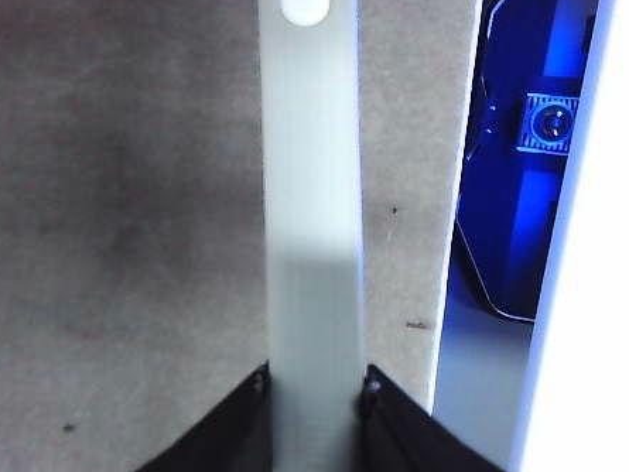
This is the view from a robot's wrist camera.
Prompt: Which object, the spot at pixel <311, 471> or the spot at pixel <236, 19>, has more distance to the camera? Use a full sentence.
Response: Of the spot at pixel <311, 471> and the spot at pixel <236, 19>, the one with the larger depth is the spot at pixel <236, 19>.

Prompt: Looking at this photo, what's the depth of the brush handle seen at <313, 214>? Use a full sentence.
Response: The brush handle seen at <313, 214> is at a depth of 114 millimeters.

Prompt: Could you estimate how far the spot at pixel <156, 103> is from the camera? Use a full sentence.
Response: Measured from the camera, the spot at pixel <156, 103> is 261 millimeters away.

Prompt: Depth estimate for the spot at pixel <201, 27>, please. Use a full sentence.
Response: In camera coordinates, the spot at pixel <201, 27> has a depth of 256 millimeters.

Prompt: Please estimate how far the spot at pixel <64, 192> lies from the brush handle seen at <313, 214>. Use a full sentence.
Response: Going straight from the spot at pixel <64, 192> to the brush handle seen at <313, 214> covers 189 millimeters.

